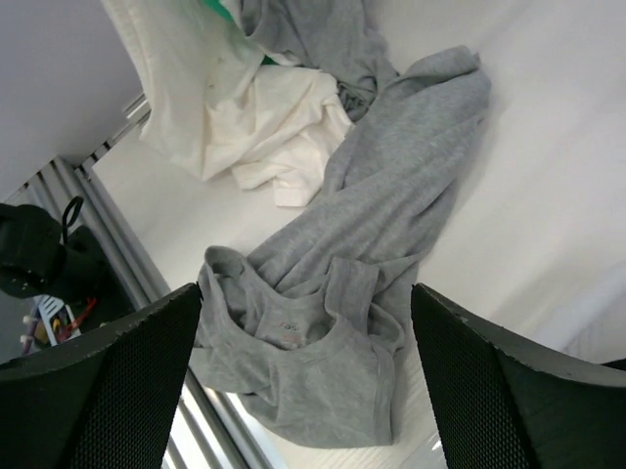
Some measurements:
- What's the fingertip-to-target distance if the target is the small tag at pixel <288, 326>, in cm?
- Approx. 20.8 cm.
